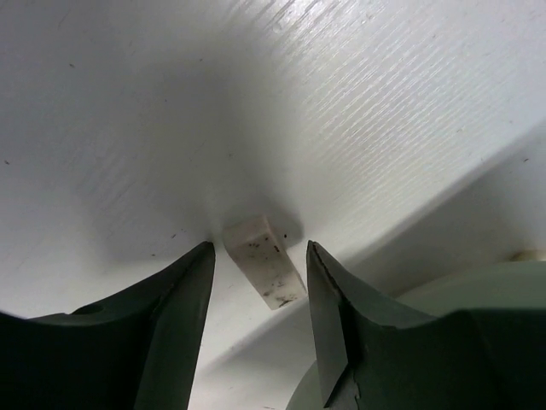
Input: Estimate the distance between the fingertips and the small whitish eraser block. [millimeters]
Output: 7
